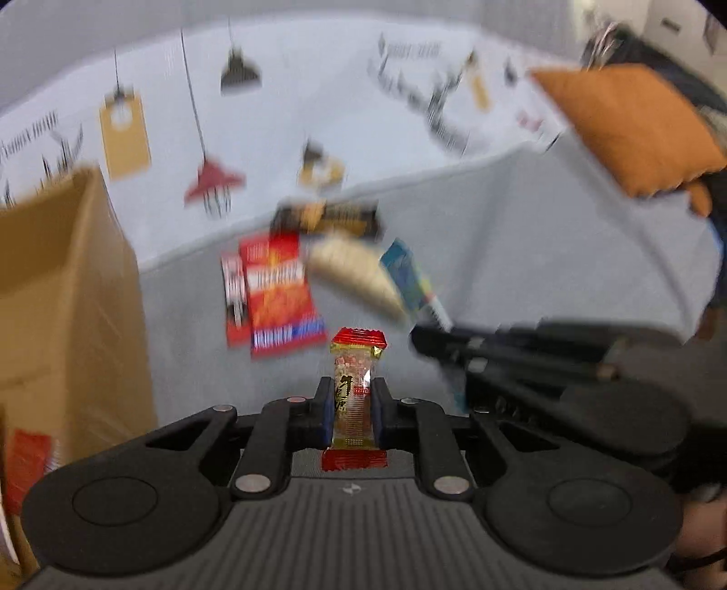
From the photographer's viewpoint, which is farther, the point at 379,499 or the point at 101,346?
the point at 101,346

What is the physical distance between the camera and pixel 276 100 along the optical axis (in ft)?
1.270

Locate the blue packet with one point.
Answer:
(406, 272)

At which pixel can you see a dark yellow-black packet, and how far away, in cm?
[327,218], 35.6 cm

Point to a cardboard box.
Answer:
(59, 295)

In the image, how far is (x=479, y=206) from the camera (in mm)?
415

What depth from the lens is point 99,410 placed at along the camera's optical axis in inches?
5.53

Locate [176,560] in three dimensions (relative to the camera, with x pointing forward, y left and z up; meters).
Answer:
(0.036, 0.028, -0.039)

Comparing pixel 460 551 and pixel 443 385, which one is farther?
pixel 443 385

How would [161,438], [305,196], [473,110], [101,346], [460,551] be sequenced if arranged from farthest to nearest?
1. [473,110]
2. [305,196]
3. [101,346]
4. [161,438]
5. [460,551]

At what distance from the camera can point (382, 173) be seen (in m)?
0.434

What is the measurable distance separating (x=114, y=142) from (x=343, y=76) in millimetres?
333

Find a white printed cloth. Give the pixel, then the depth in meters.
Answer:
(318,104), 0.412 meters

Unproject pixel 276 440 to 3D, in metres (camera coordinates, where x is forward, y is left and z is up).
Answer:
(0.077, 0.020, -0.033)

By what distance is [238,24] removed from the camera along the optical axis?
1.099 ft

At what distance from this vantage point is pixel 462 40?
0.493 meters

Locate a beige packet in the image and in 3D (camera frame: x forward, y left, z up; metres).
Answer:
(359,277), at (0.297, -0.001, 0.025)

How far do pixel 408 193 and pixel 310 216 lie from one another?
141 millimetres

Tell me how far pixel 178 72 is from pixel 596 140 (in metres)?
0.795

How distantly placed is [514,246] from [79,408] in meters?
0.428

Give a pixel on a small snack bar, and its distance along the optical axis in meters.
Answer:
[356,376], 0.147 meters

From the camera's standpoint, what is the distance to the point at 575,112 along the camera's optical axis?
57.2 centimetres

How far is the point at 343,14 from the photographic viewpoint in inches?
15.45
